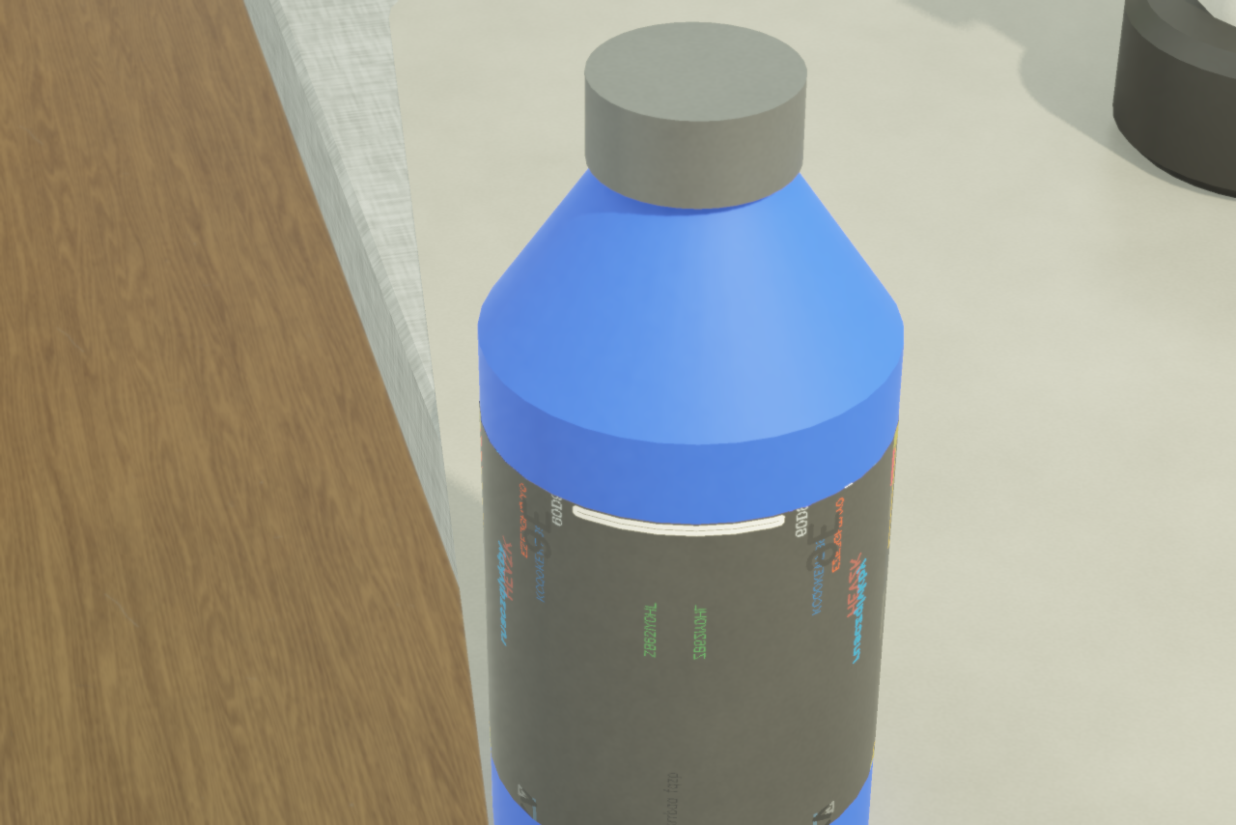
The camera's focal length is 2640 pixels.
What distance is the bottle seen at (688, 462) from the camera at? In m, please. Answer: 0.353 meters
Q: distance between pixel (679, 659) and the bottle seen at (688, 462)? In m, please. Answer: 0.034 meters
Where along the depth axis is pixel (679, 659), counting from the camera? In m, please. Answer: 0.372 meters
